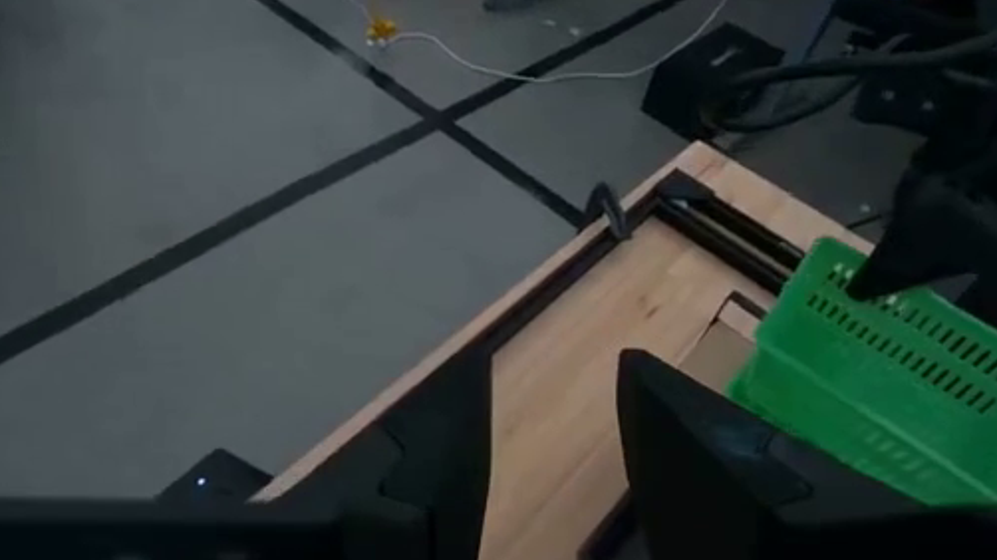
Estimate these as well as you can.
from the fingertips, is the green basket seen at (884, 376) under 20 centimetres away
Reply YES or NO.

NO

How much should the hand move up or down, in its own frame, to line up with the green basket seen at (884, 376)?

down: 15.3 centimetres

